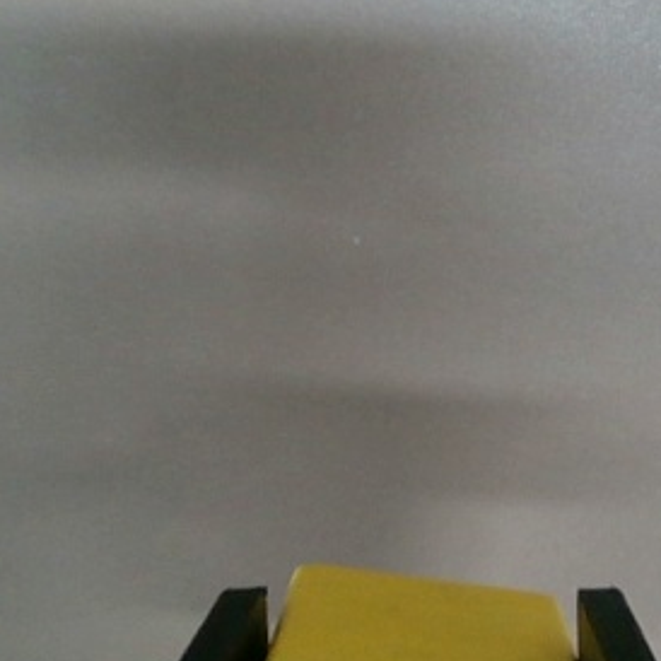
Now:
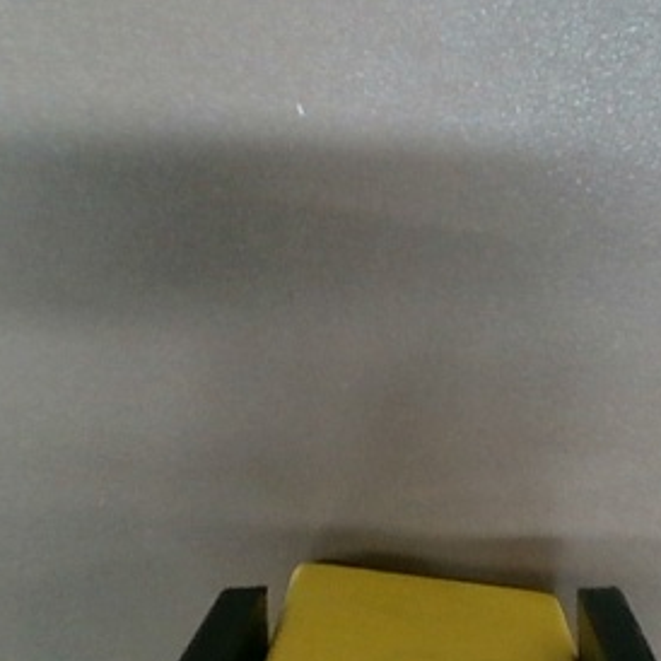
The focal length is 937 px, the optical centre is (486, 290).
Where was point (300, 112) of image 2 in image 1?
[356, 245]
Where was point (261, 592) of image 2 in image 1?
on the gripper
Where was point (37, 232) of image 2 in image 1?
[173, 331]
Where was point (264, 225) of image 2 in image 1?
[333, 323]
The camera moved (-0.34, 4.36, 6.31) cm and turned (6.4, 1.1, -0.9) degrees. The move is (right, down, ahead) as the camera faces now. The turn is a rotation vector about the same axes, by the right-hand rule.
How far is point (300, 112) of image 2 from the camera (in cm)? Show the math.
Same point in image 1: (356, 245)
Lens distortion: small
Without the rotation = (356, 245) rotated by (-6.4, -1.1, 0.9) degrees = (337, 348)
Shift in y = 348 − 112 = 236 px
Pixels from centre = 348 − 290 = 58 px
Depth = (focal length × move down − pixels from centre × move ahead) ÷ shift = (937 × 4.36 − 58 × 6.31) ÷ 236 = (4085.32 − 365.98) ÷ 236 = 3719.34 ÷ 236 = 15.8 cm
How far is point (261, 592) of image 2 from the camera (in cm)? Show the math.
Same point in image 1: it moves with the camera, so can't triangulate
Depth by eye ≈ 16.1 cm
